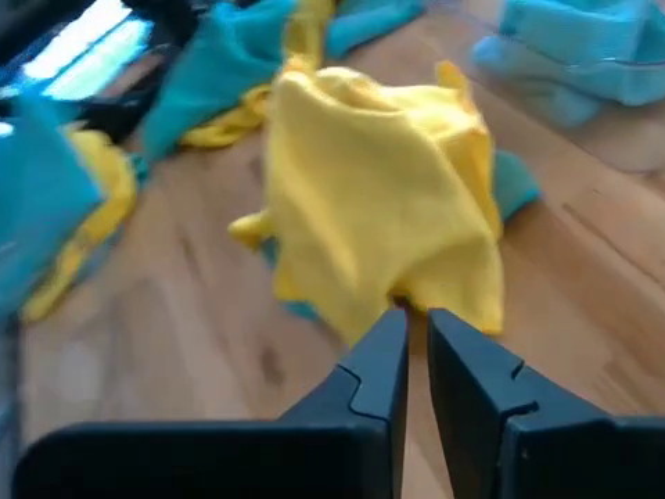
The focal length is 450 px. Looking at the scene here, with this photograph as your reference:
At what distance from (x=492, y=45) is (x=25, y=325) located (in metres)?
0.573

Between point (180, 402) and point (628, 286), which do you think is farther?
point (180, 402)

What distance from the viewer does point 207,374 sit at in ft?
1.264

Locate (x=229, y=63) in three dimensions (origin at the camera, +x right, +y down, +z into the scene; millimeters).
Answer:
(-112, -205, 509)

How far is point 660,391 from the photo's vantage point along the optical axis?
22.6cm

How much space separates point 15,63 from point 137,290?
82.2cm

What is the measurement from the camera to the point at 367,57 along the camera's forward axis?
0.488 meters

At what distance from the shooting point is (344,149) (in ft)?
0.945

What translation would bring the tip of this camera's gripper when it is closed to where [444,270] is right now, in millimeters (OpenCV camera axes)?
(46, -6, 162)

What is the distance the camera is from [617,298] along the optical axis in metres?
0.258

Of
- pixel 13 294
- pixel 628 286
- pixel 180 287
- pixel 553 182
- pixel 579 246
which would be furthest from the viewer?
pixel 13 294

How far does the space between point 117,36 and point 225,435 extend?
3.155 feet

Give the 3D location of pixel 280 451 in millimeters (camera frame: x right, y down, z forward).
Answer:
(-4, 16, 35)

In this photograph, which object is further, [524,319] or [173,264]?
[173,264]

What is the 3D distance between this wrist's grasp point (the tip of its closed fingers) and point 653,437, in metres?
0.075

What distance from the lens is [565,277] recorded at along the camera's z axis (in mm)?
279

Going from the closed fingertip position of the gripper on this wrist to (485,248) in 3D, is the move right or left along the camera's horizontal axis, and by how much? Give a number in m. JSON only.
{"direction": "right", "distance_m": 0.070}

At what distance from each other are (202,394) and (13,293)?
11.28 inches

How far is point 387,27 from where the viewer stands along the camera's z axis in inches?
18.95

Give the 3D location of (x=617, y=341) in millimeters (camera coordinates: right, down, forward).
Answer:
(167, 54, 248)

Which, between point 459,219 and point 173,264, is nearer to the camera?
point 459,219

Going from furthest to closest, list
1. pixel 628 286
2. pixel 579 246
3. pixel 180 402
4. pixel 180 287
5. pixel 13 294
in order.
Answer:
1. pixel 13 294
2. pixel 180 287
3. pixel 180 402
4. pixel 579 246
5. pixel 628 286

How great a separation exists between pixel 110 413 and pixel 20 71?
0.872 metres

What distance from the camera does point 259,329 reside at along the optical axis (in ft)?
1.252

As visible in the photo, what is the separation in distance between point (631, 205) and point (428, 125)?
0.479 ft

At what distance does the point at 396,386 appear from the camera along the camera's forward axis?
6.7cm

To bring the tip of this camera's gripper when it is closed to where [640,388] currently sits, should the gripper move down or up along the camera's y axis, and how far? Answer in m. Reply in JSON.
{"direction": "down", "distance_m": 0.059}
